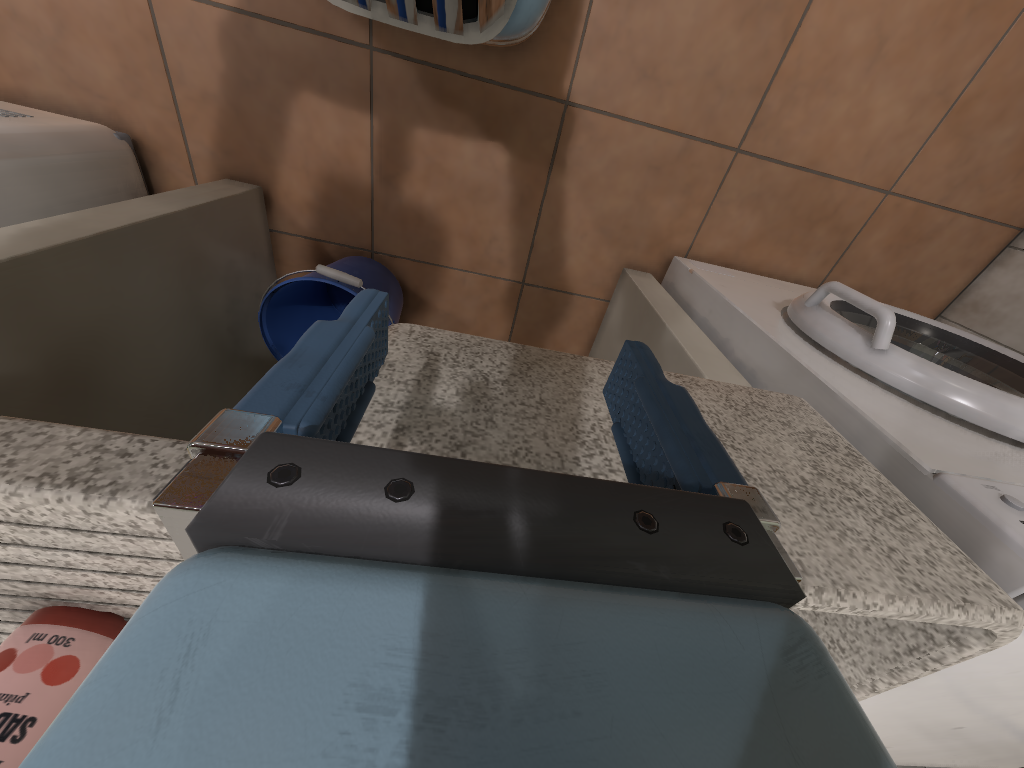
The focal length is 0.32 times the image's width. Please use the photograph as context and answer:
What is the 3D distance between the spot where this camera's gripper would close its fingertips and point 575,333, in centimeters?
96.6

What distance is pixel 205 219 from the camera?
703 mm

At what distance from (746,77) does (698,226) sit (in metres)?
0.286

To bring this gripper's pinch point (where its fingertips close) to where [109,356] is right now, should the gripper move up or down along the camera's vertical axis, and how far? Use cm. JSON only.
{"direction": "up", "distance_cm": 2.6}

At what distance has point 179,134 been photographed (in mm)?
798

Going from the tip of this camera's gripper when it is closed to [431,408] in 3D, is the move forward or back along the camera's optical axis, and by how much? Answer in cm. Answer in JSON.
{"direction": "forward", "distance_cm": 14.6}

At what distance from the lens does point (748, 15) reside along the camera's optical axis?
2.271 feet

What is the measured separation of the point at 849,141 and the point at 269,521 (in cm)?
122.4

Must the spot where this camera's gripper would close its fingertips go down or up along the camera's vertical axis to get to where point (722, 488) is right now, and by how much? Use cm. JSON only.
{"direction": "down", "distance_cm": 4.1}

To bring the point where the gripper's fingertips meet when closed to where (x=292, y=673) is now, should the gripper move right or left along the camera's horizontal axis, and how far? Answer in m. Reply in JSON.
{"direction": "left", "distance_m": 0.020}

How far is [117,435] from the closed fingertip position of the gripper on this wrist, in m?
0.249

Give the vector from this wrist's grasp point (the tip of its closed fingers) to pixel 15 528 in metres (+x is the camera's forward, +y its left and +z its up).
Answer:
(0.047, 0.268, -0.095)

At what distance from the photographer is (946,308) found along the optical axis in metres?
1.047

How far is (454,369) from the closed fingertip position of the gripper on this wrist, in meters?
0.203

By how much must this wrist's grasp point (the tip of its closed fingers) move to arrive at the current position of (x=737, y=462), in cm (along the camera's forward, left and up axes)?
(17.5, -20.5, -8.6)

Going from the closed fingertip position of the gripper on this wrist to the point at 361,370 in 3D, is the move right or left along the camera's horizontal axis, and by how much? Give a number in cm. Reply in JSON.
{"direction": "left", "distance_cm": 4.6}

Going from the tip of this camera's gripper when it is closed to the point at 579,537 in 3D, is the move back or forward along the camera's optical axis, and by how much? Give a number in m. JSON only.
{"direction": "back", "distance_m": 0.093}

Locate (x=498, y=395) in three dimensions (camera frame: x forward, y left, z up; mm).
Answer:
(331, 12, -10)

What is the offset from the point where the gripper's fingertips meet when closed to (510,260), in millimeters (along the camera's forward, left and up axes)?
(809, 1, 309)

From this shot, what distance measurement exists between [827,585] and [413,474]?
1.028 ft
